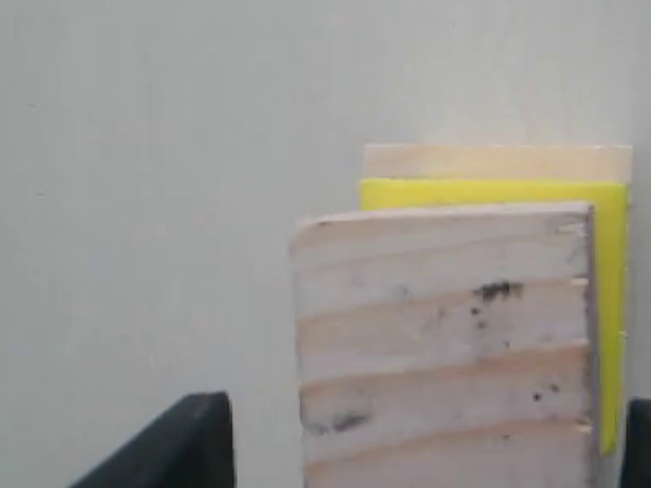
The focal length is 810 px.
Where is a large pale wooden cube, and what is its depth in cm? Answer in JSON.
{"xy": [447, 319], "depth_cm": 13.5}
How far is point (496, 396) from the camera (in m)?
0.135
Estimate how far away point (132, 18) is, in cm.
34.7
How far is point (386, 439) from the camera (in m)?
0.140
